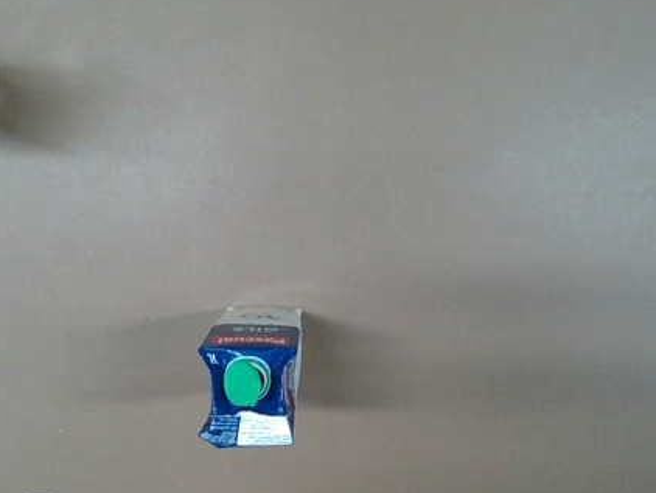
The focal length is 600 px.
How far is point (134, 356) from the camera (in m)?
0.63
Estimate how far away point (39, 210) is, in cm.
61.0
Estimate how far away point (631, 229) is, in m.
0.59
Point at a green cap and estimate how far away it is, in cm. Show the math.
Position in the image: (247, 374)
Opposite edges: (247, 356), (247, 406)
Apparent size = 406 - 356 = 50 px
Actual size: about 3.5 cm
Distance = focal length * actual size / apparent size = 600 * 3.5 / 50 = 42.0 cm
